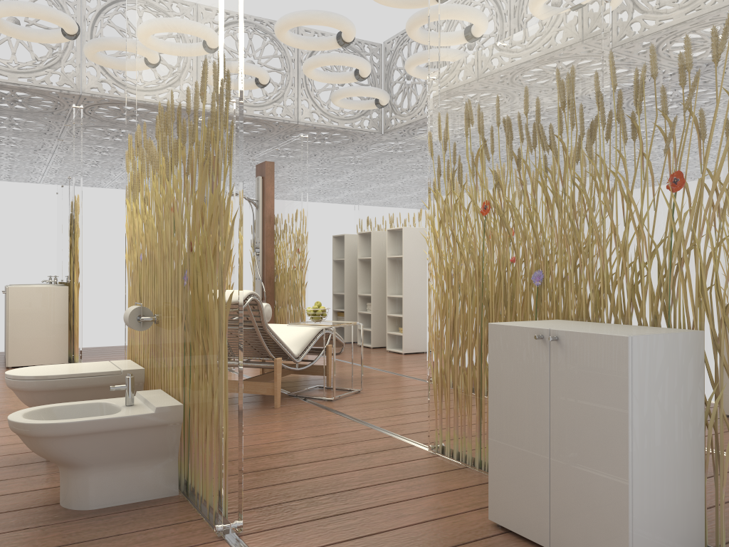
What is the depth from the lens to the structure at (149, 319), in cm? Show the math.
Edges: (137, 317), (157, 319)
Actual span parallel to the image plane ≈ 9.4 cm
Span in the image = √((157 - 137)² + (319 - 317)²) = 20 px
Focal length ≈ 630 px
Distance = focal length · actual span / span in the image = 630 · 9.4 / 20 = 296.1 cm
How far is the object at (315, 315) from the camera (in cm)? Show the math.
Edges: (306, 310), (328, 310)
Actual span parallel to the image plane ≈ 16.8 cm
Span in the image = 328 - 306 = 22 px
Distance = focal length · actual span / span in the image = 630 · 16.8 / 22 = 481.1 cm
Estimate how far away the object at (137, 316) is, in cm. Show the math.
Edges: (123, 318), (156, 318)
Actual span parallel to the image plane ≈ 15.5 cm
Span in the image = 156 - 123 = 33 px
Distance = focal length · actual span / span in the image = 630 · 15.5 / 33 = 295.9 cm
